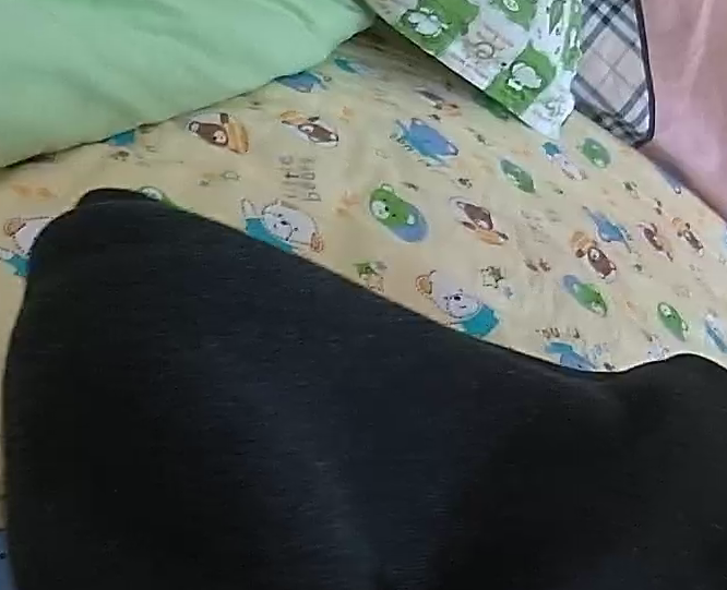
**What's the camera's distance to point (318, 385)? Roughly is fine.**
It's 5 inches away.

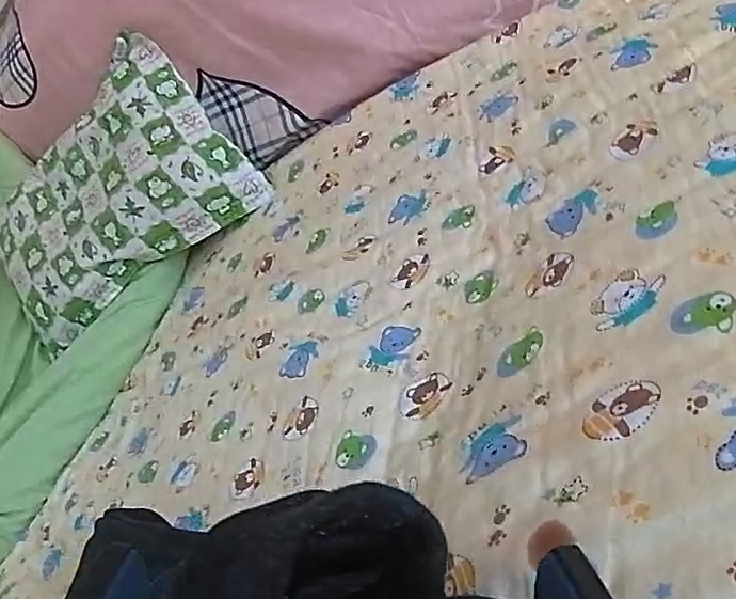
**What's the camera's distance to point (612, 459)? Roughly is fine.**
It's 8 inches away.

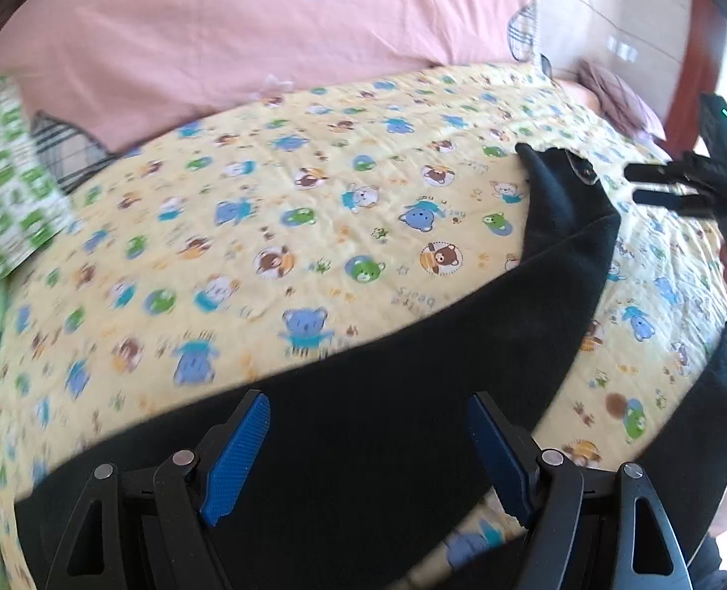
**What's the camera's distance to point (346, 516)? Roughly is fine.**
It's 5 inches away.

